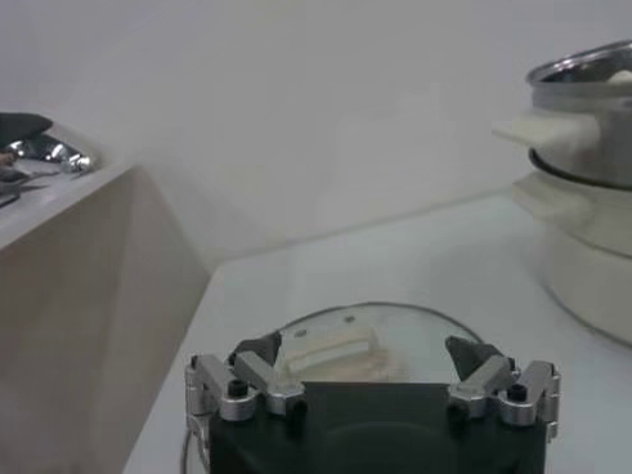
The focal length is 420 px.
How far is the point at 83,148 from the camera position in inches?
24.38

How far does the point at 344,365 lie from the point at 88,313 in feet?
1.944

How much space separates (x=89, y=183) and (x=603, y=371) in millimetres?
603

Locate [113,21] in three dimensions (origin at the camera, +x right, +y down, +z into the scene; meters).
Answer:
(-0.275, -0.294, 0.598)

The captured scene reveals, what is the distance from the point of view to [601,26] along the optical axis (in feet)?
1.905

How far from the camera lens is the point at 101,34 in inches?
23.81

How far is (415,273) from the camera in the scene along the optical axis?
20.99 inches

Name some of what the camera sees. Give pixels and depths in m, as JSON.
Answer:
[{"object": "cover", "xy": [348, 339], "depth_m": 0.355}]

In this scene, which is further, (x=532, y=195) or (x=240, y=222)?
(x=240, y=222)

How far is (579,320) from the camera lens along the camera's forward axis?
380 millimetres

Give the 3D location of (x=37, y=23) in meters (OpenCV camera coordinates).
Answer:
(-0.376, -0.289, 0.602)

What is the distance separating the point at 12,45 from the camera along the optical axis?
2.015ft

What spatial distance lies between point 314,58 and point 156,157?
0.284 m

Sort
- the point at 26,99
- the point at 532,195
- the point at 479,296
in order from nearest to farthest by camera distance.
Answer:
the point at 532,195 < the point at 479,296 < the point at 26,99

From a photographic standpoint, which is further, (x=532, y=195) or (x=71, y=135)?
(x=71, y=135)

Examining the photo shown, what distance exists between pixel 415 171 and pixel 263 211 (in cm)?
25.5

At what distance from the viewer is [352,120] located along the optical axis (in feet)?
2.108

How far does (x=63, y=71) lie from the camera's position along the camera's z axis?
0.625m
